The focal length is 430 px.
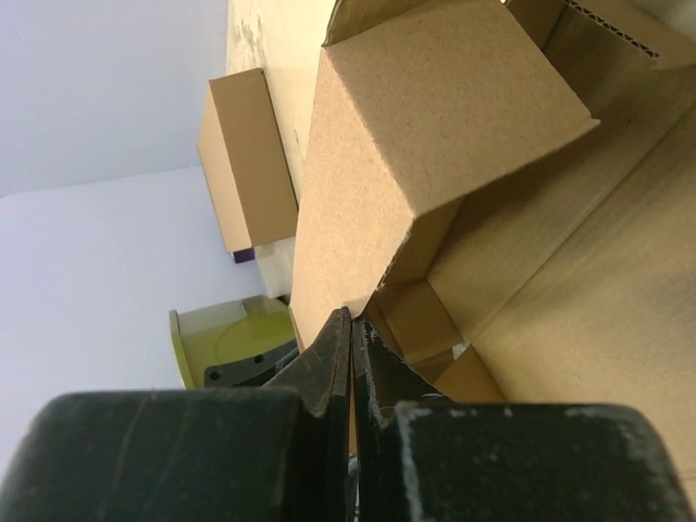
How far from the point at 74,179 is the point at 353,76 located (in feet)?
2.783

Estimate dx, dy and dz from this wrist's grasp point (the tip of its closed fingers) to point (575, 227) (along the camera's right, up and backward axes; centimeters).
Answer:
(8.7, 3.3, -1.6)

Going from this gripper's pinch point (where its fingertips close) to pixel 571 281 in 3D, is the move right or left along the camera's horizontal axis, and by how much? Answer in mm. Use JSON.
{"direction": "right", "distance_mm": 89}

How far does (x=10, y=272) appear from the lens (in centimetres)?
72.0

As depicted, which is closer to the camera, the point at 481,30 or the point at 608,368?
the point at 481,30

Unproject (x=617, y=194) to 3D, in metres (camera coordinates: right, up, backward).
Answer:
(0.090, 0.025, -0.146)

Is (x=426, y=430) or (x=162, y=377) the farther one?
(x=162, y=377)

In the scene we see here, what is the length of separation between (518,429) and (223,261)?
33.71 inches

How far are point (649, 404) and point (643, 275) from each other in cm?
4.9

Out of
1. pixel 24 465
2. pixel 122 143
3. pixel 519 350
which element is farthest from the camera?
pixel 122 143

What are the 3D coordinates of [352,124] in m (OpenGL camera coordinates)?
(-0.001, 0.038, -0.113)

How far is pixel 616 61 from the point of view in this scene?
0.446ft

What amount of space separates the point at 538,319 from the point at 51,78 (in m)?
0.654

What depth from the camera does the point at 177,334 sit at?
0.494 meters

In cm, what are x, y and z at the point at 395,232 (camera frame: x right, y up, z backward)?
(1.0, 0.9, -10.6)

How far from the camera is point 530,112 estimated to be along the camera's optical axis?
0.334 ft

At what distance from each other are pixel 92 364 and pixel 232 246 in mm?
359

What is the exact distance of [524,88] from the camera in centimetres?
10.4

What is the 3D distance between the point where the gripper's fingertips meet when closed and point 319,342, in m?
0.040

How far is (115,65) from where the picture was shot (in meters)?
0.565

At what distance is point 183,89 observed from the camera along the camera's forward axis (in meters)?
0.655

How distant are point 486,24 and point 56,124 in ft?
2.364

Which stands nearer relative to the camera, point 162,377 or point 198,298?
point 162,377

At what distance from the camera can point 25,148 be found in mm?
652

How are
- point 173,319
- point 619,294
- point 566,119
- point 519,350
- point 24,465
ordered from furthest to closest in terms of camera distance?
point 173,319 > point 519,350 > point 619,294 > point 566,119 > point 24,465

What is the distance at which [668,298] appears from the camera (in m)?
0.139

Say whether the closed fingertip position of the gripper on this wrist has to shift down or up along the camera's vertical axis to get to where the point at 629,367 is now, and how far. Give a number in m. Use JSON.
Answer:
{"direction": "down", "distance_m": 0.019}
